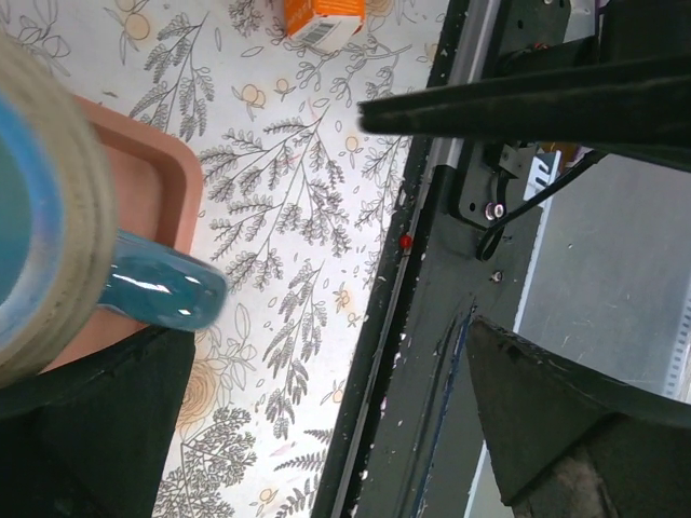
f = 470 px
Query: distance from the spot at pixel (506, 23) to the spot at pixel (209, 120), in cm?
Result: 22.9 centimetres
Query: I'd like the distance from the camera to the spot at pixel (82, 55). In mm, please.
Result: 199 millimetres
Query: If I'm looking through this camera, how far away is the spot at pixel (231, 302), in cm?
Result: 25.1 centimetres
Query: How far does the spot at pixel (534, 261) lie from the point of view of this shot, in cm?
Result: 39.7 centimetres
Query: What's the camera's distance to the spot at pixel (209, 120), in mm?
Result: 234 millimetres
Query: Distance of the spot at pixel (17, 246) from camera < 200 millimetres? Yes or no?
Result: Yes
